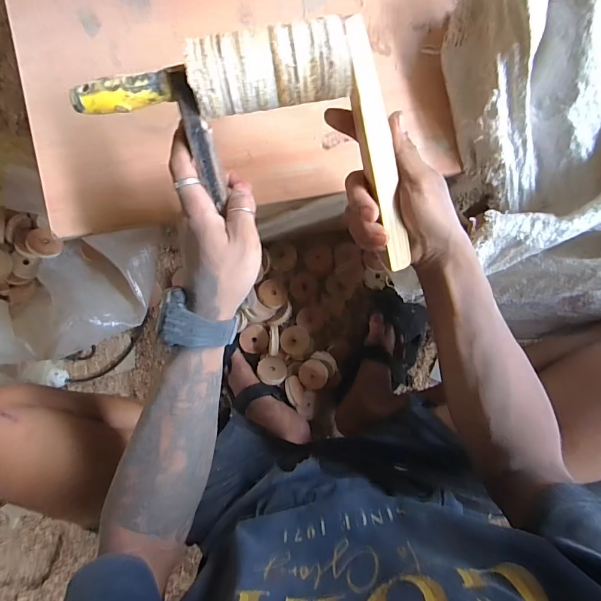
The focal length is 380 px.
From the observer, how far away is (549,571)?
246 millimetres

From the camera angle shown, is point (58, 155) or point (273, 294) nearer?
point (58, 155)

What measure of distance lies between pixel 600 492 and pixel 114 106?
0.46m

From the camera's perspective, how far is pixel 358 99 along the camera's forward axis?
0.922ft

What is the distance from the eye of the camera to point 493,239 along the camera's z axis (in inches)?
14.19

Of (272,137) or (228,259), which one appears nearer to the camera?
(228,259)

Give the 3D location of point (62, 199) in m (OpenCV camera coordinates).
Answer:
(-0.238, -0.101, 0.384)

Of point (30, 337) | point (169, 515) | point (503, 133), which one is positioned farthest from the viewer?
point (30, 337)

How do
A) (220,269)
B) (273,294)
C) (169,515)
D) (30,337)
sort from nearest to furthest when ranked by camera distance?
(220,269)
(169,515)
(30,337)
(273,294)

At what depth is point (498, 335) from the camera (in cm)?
34.5

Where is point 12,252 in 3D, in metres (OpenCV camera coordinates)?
(-0.472, -0.078, 0.630)

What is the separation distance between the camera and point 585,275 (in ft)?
1.27

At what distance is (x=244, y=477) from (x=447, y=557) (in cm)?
27.8

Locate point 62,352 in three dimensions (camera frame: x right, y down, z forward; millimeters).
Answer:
(-339, 75, 547)

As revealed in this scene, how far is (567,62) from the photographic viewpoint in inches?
13.70

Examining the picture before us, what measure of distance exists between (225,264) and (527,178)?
12.81 inches

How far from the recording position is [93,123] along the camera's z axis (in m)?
0.38

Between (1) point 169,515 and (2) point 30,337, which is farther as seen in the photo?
(2) point 30,337

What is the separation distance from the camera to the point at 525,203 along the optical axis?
1.368 feet

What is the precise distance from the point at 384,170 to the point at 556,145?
20.9 cm

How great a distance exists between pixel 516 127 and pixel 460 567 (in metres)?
0.38

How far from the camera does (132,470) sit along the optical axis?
0.32 m

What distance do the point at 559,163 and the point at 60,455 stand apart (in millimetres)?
622
